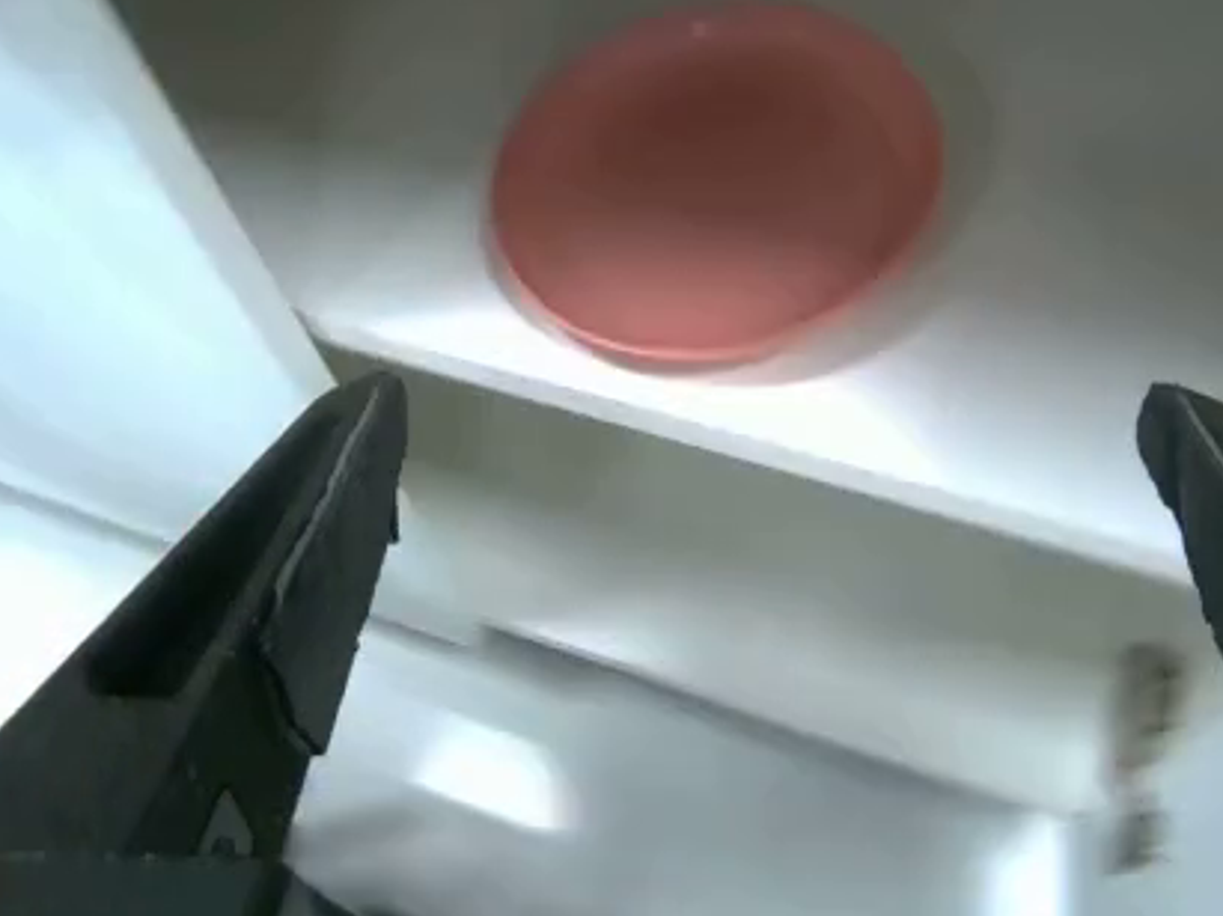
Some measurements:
I'm wondering whether the pink bowl is less wide than 26 centimeters. -> Yes
In this picture, how far from the camera is the pink bowl (cm)? A rough figure will do. -> 39 centimeters
